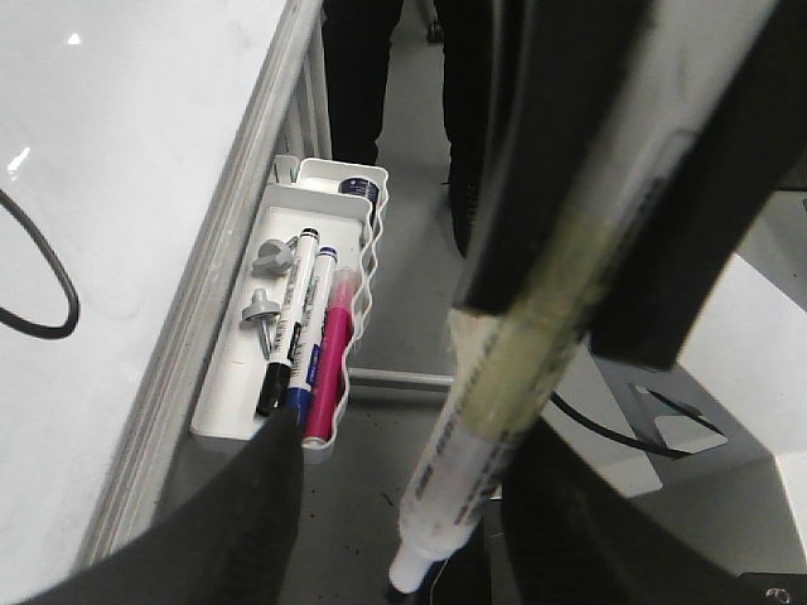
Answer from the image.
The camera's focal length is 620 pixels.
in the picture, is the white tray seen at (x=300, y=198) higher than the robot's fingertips Yes.
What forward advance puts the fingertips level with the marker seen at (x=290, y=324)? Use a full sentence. Only counting the approach direction, the marker seen at (x=290, y=324) is forward of the fingertip plane by 26.7 centimeters.
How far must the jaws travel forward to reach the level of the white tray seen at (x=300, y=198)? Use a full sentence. The approach depth from the fingertips to the white tray seen at (x=300, y=198) is about 35.8 centimeters.
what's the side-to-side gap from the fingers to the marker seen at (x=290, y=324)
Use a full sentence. The lateral move that lines the hand up with the marker seen at (x=290, y=324) is 6.9 centimeters to the left.
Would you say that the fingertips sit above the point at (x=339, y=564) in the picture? Yes.
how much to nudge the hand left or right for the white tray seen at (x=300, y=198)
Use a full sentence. The sideways correction needed to align the end effector with the white tray seen at (x=300, y=198) is 7.2 centimeters to the left.
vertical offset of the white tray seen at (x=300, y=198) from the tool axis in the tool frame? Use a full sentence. For the arm to point straight at the white tray seen at (x=300, y=198), its up/down shift in the tool frame is 3.5 centimeters down.
